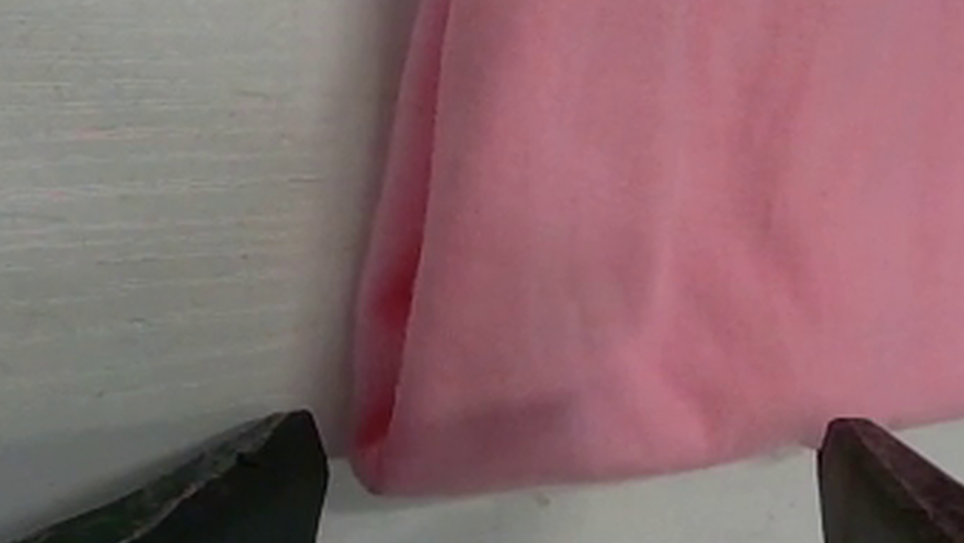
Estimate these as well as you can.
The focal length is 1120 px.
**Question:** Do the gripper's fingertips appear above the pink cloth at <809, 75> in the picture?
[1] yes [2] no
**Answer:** 2

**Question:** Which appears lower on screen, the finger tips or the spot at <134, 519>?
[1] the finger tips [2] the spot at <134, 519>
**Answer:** 2

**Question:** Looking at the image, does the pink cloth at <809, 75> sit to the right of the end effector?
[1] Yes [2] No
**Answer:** 1

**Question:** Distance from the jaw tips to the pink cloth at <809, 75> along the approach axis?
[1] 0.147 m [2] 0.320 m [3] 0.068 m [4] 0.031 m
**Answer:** 3

